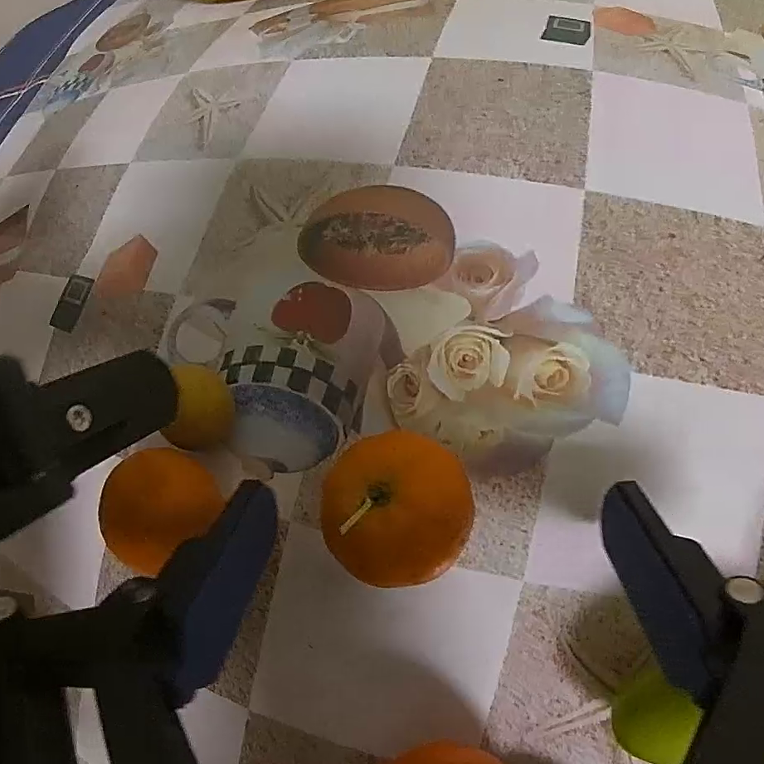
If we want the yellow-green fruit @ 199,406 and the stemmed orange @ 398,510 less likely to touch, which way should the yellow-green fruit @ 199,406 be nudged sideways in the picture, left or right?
left
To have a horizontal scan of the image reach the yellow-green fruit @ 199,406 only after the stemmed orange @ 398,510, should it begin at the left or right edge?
right
